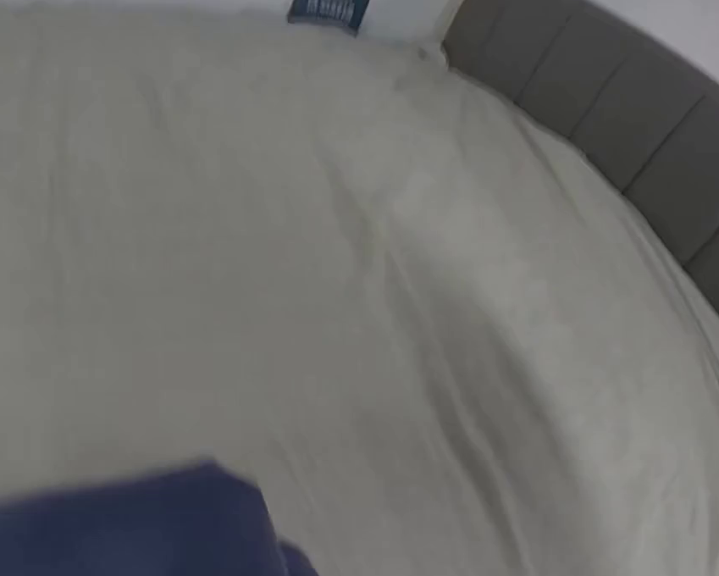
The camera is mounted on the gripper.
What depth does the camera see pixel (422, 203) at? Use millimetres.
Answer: I'd say 474 mm.
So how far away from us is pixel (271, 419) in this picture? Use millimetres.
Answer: It's roughly 246 mm from the lens.
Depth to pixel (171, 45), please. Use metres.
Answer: The depth is 0.597 m.
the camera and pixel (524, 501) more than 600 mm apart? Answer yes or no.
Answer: No
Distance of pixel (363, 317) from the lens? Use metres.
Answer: 0.330 m or so.
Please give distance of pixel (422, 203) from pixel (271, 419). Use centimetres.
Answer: Around 29.5 cm.
